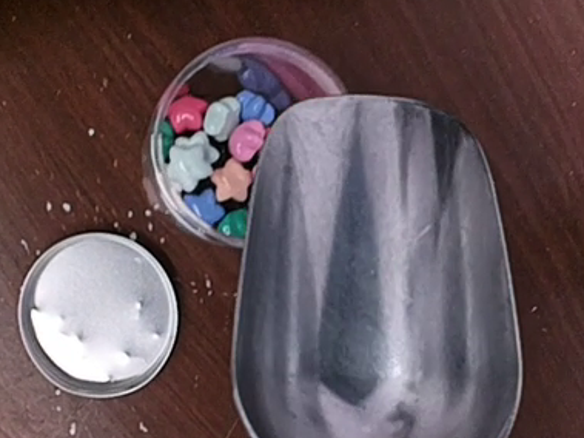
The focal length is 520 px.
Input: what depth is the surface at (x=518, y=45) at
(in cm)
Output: 37.2 cm
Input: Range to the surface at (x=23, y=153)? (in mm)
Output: 258 mm
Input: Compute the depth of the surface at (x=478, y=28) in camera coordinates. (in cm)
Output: 35.8 cm
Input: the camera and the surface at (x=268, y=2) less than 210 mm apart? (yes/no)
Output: no
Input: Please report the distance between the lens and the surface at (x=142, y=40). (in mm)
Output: 279 mm
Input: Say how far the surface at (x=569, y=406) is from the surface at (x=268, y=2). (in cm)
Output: 40.4 cm
